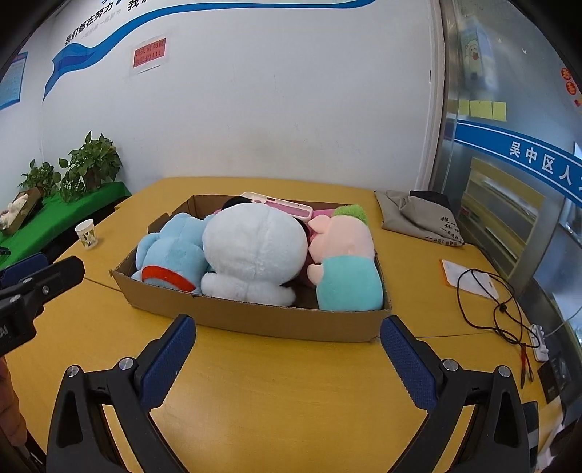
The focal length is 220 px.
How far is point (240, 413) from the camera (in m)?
0.221
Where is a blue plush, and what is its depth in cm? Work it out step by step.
Position in the image: (350, 285)
Endpoints: (350, 255), (350, 311)
Size in pixels = 311 - 255 = 56 px
Real size ~ 7.5 cm
Depth = focal length * real size / size in pixels = 220 * 7.5 / 56 = 29.5 cm
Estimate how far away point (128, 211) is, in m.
0.662
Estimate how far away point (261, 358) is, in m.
0.293
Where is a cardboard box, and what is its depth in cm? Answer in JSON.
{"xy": [304, 321], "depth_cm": 28.5}
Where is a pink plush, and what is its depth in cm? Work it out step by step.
Position in the image: (342, 235)
Endpoints: (312, 239), (371, 236)
Size in pixels = sqrt((371 - 312)**2 + (239 - 236)**2) = 59 px
Real size ~ 9.0 cm
Depth = focal length * real size / size in pixels = 220 * 9.0 / 59 = 33.6 cm
